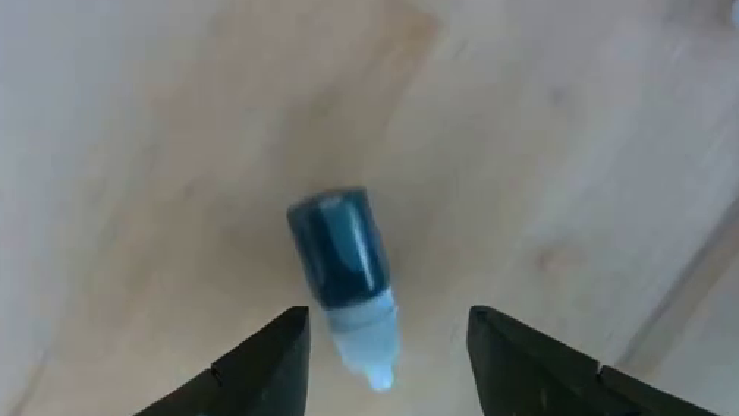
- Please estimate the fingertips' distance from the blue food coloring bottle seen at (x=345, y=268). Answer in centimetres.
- About 1.9 cm.
